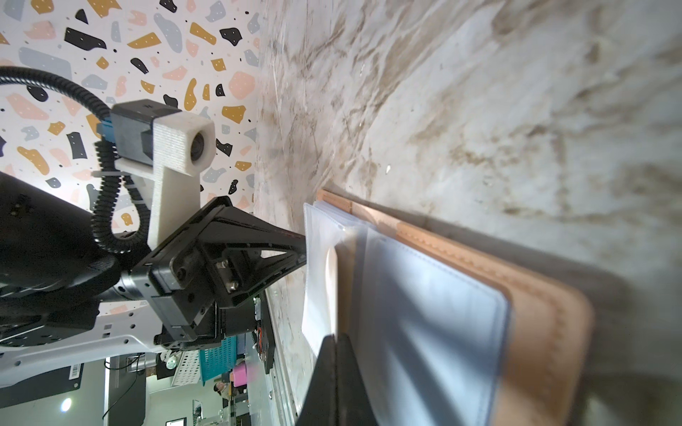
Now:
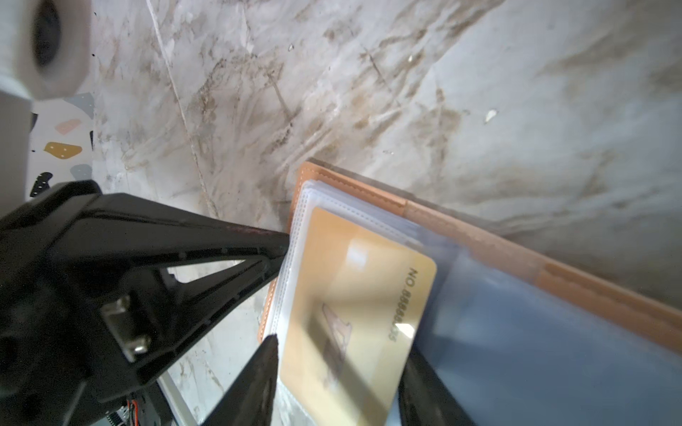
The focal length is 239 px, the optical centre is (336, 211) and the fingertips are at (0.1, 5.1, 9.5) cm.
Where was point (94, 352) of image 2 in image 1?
[215, 284]
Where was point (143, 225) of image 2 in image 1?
[234, 226]
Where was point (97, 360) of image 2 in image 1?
[216, 288]
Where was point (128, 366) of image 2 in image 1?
[228, 294]
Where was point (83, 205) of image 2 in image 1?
[215, 213]
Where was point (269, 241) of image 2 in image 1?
[297, 242]
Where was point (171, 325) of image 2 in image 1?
[248, 279]
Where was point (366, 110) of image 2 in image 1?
[344, 157]
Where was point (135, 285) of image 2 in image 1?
[229, 256]
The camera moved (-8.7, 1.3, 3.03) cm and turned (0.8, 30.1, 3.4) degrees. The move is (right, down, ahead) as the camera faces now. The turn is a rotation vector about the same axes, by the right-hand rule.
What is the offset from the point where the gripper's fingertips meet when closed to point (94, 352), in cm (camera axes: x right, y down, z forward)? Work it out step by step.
Match in image 1: (215, 284)
Lens distortion: small
Without the rotation = (215, 284) rotated by (-0.8, -30.1, -3.4) degrees = (-23, 352)
Parallax in x = -23 - 94 = -117 px
Pixels from centre = -23 - 336 = -359 px
Depth = (focal length × move right - pixels from centre × move ahead) / parallax = (239 × (-8.7) - (-359) × 3.03) / (-117) = (-2079.3 - (-1087.77)) / (-117) = -991.53 / (-117) = 8.5 cm
Right of the camera ≈ -8.6 cm
Down from the camera ≈ 4.7 cm
From the fingertips = (right, down, depth) - fingertips = (-8.6, 4.7, 8.5) - (0.1, 5.1, 9.5) = (-8.7, -0.4, -1.0) cm
If I closed now, would that point be between the fingertips? no
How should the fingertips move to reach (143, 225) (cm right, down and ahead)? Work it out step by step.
Match in image 1: (234, 226)
Lens distortion: small
Without the rotation = (234, 226) rotated by (-0.8, -30.1, -3.4) degrees = (18, 253)
Parallax in x = 18 - 143 = -125 px
Pixels from centre = 18 - 336 = -318 px
Depth = (focal length × move right - pixels from centre × move ahead) / parallax = (239 × (-8.7) - (-318) × 3.03) / (-125) = (-2079.3 - (-963.54)) / (-125) = -1115.76 / (-125) = 8.9 cm
Right of the camera = (x - centre x) × depth / focal length = (143 - 336) × 8.9 / 239 = -7.2 cm
Down from the camera = (y - centre y) × depth / focal length = (225 - 211) × 8.9 / 239 = 0.5 cm
From the fingertips = (right, down, depth) - fingertips = (-7.2, 0.5, 8.9) - (0.1, 5.1, 9.5) = (-7.3, -4.6, -0.6) cm
If I closed now, would that point be between the fingertips? no
